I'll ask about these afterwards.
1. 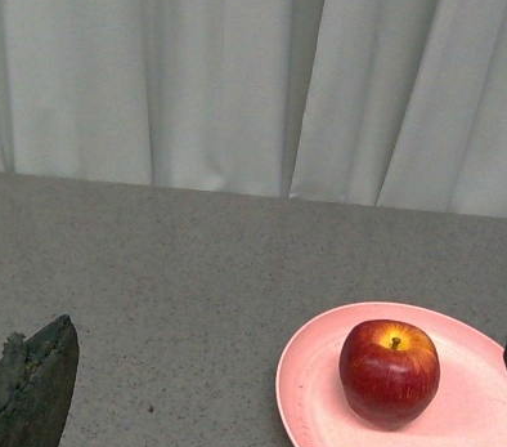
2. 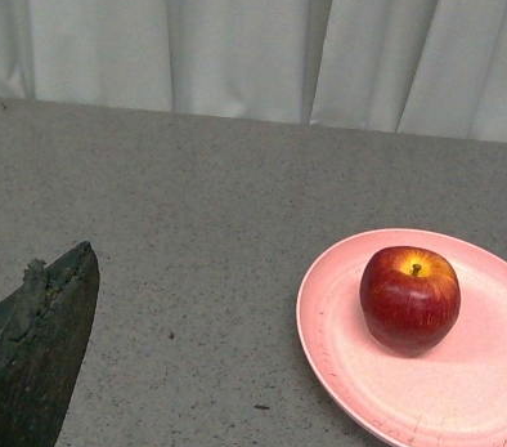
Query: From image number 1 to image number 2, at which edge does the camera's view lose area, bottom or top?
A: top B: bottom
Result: A
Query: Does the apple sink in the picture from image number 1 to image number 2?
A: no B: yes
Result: A
